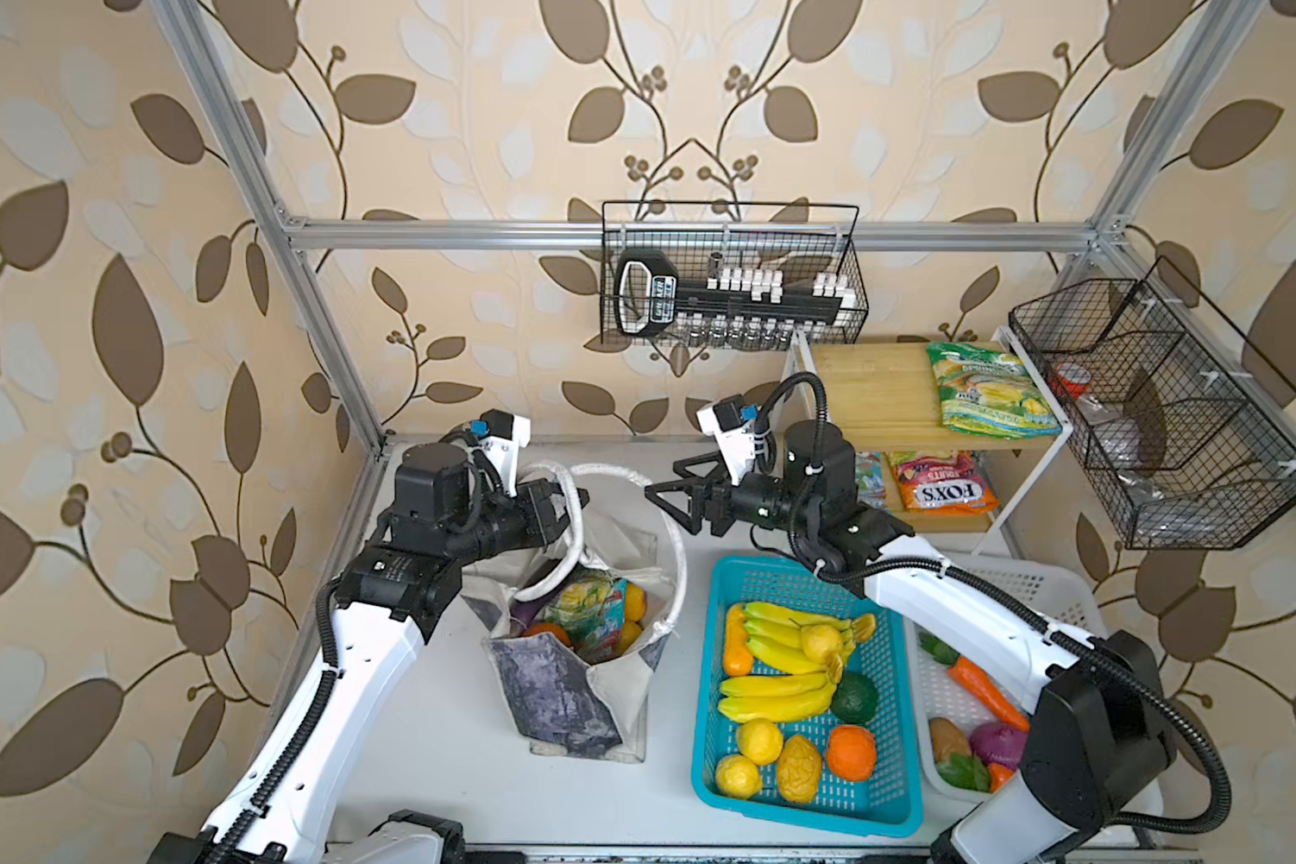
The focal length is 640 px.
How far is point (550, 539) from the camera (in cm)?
62.9
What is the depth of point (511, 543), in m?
0.634
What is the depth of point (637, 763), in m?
0.850
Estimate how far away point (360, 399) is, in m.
1.175
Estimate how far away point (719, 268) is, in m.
0.819
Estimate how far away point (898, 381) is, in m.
0.841
